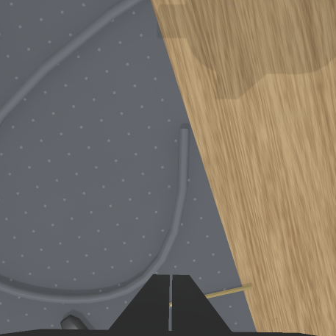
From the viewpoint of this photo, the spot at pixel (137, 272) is 27.0 centimetres away.
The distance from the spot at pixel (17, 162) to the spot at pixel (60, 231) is 5.5 centimetres.
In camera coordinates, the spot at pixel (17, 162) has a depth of 25.8 centimetres.
